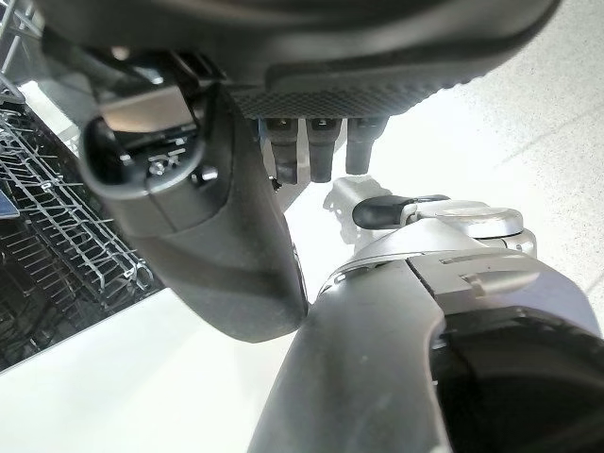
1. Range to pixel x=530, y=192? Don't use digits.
twenty-four inches
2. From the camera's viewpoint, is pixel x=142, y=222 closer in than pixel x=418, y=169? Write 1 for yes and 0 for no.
1
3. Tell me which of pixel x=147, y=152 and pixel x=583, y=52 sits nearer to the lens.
pixel x=147, y=152
